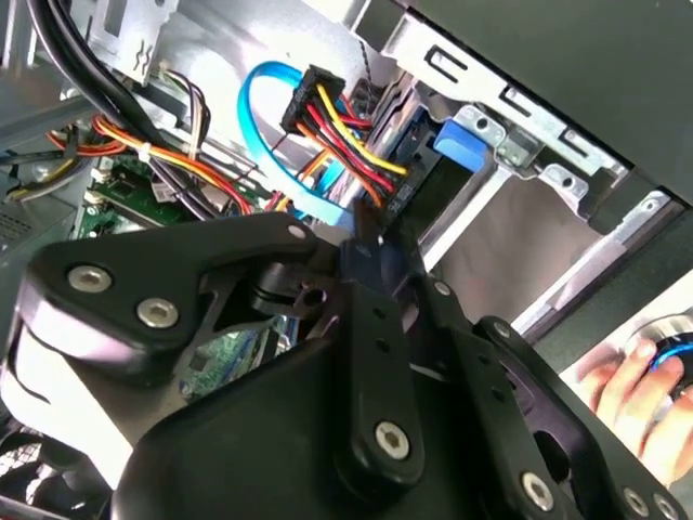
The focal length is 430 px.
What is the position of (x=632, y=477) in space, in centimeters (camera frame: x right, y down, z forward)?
(5.6, 4.3, 8.3)

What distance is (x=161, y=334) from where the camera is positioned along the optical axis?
2.73 inches

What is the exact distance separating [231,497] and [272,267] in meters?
0.060

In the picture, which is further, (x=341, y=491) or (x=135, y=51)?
(x=135, y=51)

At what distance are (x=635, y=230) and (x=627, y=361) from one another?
0.896ft

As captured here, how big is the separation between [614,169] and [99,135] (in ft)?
0.963

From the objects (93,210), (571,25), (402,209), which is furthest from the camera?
(93,210)

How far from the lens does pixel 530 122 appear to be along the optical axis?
0.403ft

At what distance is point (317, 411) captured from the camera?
0.073 meters

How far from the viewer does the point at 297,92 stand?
5.73 inches

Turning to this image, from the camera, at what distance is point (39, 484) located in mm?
305

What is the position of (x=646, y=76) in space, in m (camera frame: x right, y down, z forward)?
(0.078, -0.047, 0.109)

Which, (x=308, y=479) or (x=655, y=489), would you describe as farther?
(x=655, y=489)

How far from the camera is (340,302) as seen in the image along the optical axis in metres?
0.101

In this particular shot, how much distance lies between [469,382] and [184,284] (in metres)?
0.059

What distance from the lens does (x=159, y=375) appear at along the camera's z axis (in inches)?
2.80

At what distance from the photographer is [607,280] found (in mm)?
143

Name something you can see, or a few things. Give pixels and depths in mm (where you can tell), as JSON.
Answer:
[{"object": "blue data cable", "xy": [247, 117]}, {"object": "disk", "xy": [460, 144], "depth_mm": 135}]
